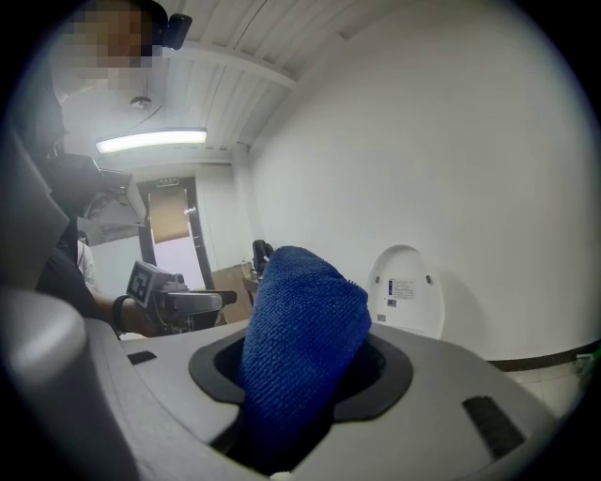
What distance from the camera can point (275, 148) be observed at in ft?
4.85

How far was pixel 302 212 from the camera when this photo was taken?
4.339 ft

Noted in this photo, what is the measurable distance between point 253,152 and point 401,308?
97.24 inches

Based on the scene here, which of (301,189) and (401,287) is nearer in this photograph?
(401,287)

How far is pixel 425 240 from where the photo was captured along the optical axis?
1.989ft

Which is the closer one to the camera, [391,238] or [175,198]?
[391,238]

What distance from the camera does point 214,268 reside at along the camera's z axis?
186.5cm

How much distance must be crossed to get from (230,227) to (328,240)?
159.5cm

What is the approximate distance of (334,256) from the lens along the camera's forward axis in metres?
1.13

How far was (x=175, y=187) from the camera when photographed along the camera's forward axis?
1.79 m

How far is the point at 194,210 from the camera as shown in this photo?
194.8cm

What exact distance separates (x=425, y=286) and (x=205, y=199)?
2.59 metres

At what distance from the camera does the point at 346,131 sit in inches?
32.89

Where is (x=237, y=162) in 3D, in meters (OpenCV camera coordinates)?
(-1.003, -1.224, 1.942)

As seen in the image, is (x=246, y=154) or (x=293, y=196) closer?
(x=293, y=196)

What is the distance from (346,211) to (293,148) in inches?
34.15

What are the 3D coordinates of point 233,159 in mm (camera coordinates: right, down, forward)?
(-1119, -1335, 2019)
